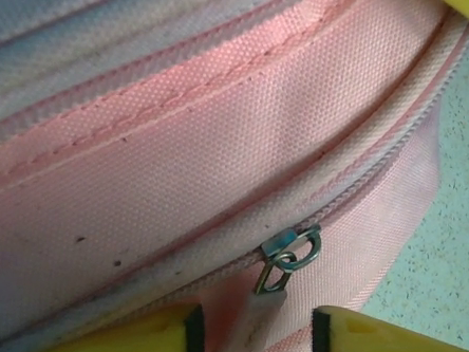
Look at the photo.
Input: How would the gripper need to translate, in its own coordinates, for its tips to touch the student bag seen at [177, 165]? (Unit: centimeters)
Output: 1.3 cm to the left, then 4.3 cm up, then 0.7 cm back.
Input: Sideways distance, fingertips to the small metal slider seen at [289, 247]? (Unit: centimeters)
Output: 0.6 cm to the right.
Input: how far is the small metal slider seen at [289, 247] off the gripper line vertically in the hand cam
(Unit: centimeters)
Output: 2.4 cm up.
